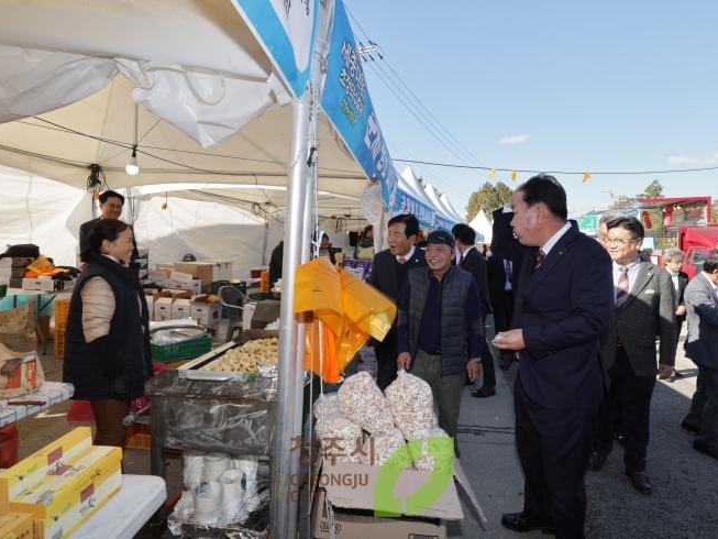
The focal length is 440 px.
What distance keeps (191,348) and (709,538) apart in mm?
4641

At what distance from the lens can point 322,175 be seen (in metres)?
7.49

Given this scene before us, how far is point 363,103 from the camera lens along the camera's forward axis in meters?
3.36

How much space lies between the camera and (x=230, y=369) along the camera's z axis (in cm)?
294

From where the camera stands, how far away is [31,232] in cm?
951

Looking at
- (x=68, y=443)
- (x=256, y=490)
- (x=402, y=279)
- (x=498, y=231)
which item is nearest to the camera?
(x=68, y=443)

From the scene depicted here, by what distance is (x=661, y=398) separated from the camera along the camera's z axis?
18.2ft

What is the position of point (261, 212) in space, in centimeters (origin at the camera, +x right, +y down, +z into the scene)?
(-338, -196, 1527)

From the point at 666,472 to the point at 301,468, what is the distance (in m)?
3.26

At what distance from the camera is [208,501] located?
7.73 ft

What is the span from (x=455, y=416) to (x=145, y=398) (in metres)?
2.57

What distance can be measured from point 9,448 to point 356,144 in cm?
312

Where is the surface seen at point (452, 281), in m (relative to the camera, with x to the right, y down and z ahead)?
(0.74, 0.09, 3.45)

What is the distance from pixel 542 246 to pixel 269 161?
537cm

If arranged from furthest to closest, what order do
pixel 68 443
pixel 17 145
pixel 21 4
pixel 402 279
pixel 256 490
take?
pixel 17 145 > pixel 402 279 > pixel 256 490 > pixel 21 4 > pixel 68 443

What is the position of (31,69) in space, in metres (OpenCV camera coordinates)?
(-1.60, -0.98, 2.19)

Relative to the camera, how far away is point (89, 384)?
2.72 metres

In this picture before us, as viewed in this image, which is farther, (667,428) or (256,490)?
(667,428)

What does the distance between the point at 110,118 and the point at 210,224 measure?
30.0 feet

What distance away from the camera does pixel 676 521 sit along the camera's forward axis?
3016mm

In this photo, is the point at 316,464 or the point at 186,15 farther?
the point at 316,464

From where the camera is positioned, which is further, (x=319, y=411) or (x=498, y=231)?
(x=498, y=231)

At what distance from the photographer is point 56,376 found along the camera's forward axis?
5487 mm
